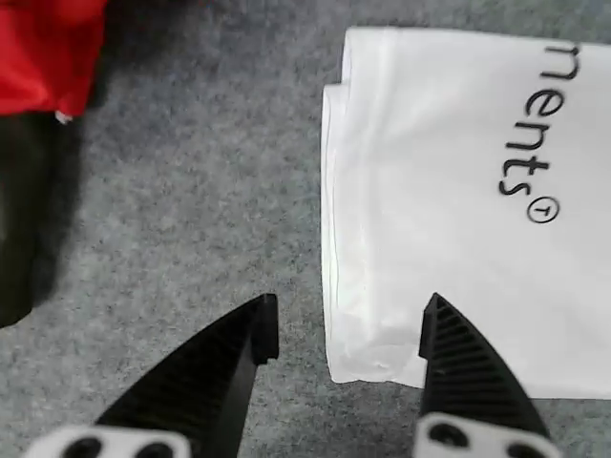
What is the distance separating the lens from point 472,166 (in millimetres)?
173

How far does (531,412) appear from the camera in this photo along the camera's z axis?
3.25 inches

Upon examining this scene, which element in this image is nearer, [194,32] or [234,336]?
[234,336]

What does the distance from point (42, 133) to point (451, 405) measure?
165mm

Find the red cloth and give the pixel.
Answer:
(48,43)

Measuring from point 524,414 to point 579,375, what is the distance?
0.531 ft

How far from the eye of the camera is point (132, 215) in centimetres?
17.8

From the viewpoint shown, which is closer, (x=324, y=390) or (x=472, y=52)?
(x=472, y=52)

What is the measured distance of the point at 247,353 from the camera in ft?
0.348

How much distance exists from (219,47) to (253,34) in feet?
0.043

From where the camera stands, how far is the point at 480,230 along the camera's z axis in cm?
18.1

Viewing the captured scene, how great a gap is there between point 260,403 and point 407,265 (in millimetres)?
99

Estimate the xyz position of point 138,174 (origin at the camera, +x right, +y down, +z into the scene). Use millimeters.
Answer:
(-62, -20, 173)

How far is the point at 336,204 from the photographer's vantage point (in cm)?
17.7

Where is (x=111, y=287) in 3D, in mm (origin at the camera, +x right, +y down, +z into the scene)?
(-80, 27, 189)

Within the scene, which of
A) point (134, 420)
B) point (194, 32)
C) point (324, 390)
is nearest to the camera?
point (134, 420)

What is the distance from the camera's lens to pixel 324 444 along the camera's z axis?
0.724ft

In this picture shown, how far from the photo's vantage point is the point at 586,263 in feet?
0.616
